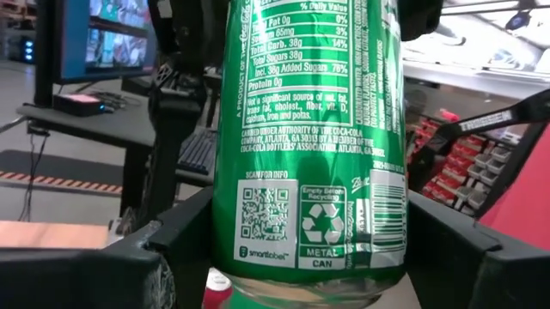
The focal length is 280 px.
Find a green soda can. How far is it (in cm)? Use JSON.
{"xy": [310, 210], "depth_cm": 7.4}
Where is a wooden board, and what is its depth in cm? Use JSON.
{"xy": [21, 234], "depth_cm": 61.3}
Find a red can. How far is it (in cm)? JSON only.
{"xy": [218, 290], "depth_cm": 47.8}
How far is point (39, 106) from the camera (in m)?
0.938
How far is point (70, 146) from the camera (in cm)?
276.1
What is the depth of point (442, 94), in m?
4.519
